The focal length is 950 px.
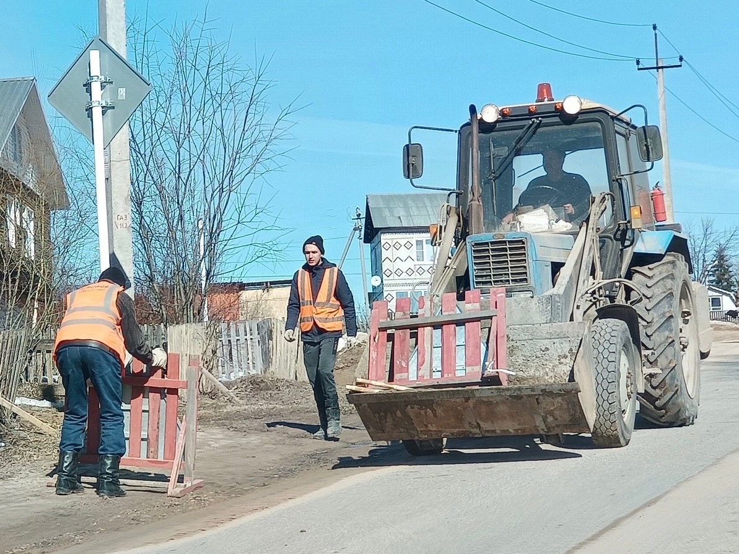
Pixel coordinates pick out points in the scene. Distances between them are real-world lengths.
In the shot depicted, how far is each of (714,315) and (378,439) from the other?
55.6 meters

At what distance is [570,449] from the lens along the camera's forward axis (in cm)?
752

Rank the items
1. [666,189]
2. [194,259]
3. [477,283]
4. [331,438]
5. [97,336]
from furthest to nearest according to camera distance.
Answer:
[666,189], [194,259], [331,438], [477,283], [97,336]

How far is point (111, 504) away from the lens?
20.9 feet

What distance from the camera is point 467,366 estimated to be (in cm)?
675

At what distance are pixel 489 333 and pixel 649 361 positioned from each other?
76.7 inches

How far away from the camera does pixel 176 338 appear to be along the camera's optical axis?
44.9 feet

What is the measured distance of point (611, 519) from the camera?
5230 mm

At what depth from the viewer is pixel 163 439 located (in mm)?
6785

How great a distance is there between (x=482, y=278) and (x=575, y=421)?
163 cm

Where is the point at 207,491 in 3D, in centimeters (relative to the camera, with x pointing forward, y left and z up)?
(679, 115, -153)

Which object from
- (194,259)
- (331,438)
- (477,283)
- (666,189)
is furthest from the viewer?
(666,189)

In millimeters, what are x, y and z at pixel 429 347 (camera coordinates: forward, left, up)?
(6945, -439, -515)

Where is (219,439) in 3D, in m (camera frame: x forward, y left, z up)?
(9.33, 1.47, -1.59)

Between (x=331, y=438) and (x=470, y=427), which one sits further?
(x=331, y=438)

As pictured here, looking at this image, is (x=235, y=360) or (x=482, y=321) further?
(x=235, y=360)

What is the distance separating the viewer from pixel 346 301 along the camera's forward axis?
30.0 feet

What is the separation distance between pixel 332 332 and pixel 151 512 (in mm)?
3304

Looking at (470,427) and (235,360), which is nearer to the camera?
(470,427)

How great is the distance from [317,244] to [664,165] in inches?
899

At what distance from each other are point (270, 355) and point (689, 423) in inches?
361

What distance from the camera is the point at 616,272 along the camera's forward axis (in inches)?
336

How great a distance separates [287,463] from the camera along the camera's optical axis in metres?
8.08
